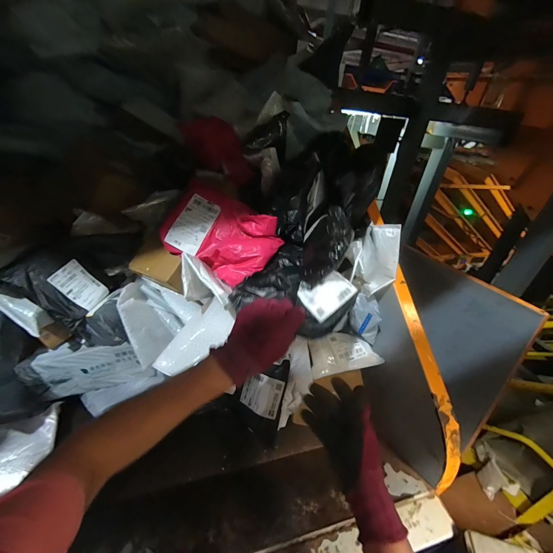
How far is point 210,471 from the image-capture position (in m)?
0.626

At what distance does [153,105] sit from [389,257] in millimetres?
950

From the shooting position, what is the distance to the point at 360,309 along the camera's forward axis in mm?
646

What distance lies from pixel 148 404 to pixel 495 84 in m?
2.413

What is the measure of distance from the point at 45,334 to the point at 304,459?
68.3 cm

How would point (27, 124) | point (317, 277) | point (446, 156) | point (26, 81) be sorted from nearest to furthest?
point (317, 277) → point (26, 81) → point (27, 124) → point (446, 156)

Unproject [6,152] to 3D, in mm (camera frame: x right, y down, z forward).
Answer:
(-908, -416, 925)

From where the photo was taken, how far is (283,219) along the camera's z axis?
0.582m

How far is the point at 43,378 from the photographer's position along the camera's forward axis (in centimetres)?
63.9

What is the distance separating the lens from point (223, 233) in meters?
0.602

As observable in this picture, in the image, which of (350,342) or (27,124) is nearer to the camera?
(350,342)

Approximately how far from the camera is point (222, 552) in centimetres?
46.1

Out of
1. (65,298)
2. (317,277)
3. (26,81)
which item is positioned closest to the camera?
(317,277)

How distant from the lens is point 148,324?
0.633 meters

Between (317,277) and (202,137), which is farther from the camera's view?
(202,137)

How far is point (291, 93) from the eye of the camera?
82.7 cm

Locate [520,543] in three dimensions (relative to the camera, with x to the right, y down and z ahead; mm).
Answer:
(416, 455, 469)

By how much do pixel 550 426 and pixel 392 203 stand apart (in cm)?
128.1

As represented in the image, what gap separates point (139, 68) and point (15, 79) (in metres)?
0.345

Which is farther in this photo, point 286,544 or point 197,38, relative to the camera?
point 197,38

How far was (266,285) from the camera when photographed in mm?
469

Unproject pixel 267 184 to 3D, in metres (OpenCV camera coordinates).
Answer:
(-0.020, -0.208, 0.622)

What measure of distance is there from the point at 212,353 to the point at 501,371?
50.24 inches
